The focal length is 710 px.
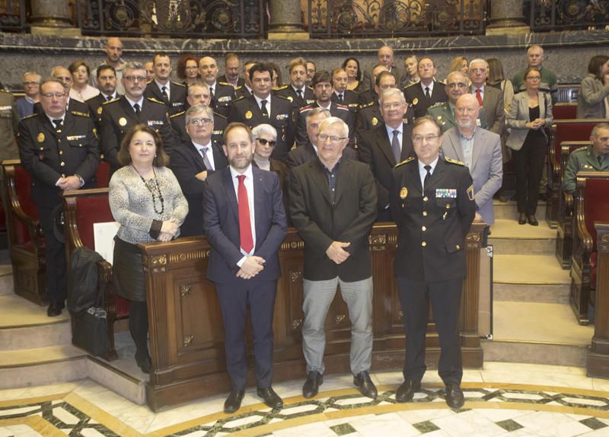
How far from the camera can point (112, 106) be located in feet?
16.7

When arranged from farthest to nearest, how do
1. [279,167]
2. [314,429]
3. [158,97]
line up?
[158,97]
[279,167]
[314,429]

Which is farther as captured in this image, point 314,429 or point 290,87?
point 290,87

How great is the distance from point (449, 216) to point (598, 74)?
13.3 ft

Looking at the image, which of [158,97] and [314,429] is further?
[158,97]

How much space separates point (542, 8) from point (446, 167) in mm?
6015

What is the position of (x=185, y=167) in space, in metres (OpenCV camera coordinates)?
(-0.74, -0.32, 4.38)

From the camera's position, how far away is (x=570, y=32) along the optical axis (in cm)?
864

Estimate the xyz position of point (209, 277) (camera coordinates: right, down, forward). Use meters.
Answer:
(-0.53, 0.33, 3.94)

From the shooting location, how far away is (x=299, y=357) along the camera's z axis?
446cm

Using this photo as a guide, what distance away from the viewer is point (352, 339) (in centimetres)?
423

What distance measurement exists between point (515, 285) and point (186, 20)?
216 inches

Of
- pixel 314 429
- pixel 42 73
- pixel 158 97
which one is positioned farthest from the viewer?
pixel 42 73

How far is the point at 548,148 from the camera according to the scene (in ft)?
22.8

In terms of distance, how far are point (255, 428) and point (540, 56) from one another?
4948mm

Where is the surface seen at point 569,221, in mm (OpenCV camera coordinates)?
(2096, 27, 5590)

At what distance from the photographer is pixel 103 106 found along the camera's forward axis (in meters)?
5.12

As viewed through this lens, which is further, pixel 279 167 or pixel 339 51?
pixel 339 51

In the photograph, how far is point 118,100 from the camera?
514cm

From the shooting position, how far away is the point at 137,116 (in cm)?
512

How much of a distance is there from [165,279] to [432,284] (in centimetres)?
151

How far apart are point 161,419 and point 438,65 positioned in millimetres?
6419

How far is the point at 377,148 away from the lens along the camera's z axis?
470cm
